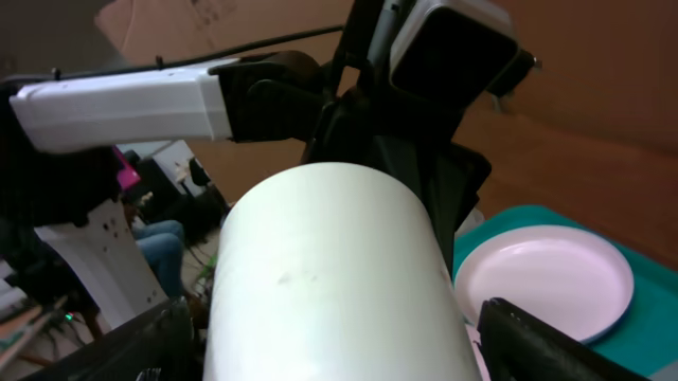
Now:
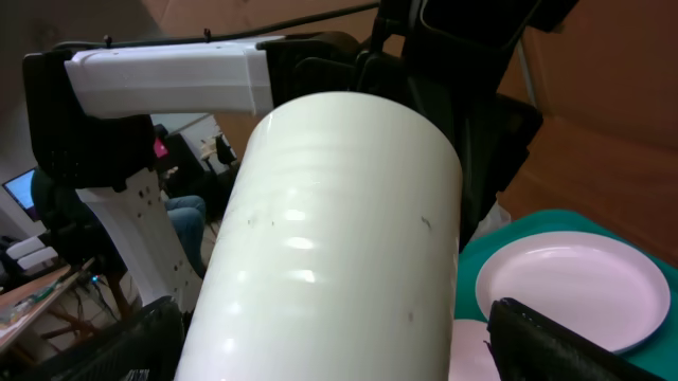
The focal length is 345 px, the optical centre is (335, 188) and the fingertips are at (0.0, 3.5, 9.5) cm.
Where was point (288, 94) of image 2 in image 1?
[245, 119]
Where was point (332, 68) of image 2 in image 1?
[287, 91]
